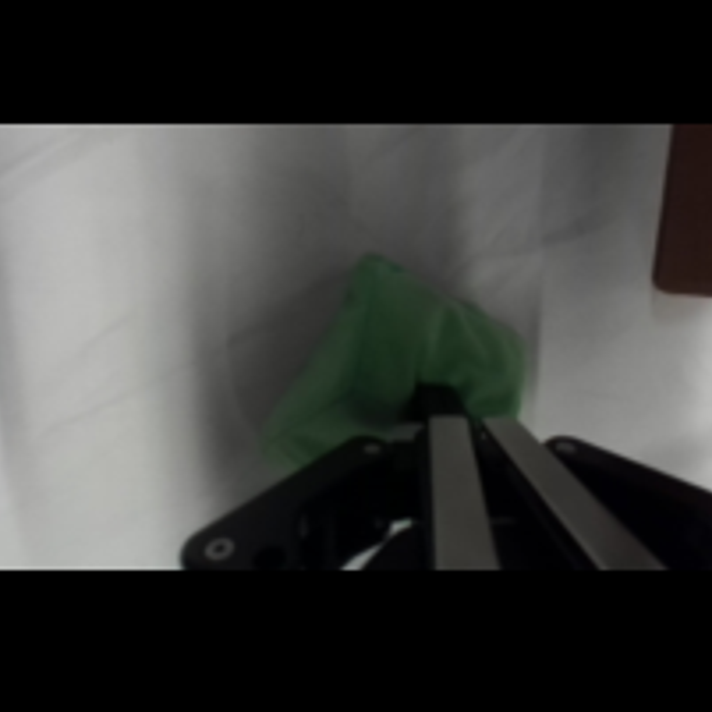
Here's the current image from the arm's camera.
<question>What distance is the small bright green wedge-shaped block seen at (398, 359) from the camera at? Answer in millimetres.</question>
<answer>160</answer>
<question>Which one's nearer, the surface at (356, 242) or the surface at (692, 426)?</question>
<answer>surface at (356, 242)</answer>
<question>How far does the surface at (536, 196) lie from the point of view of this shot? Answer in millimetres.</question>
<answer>182</answer>
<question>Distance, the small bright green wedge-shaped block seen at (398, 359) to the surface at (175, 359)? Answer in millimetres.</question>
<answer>93</answer>
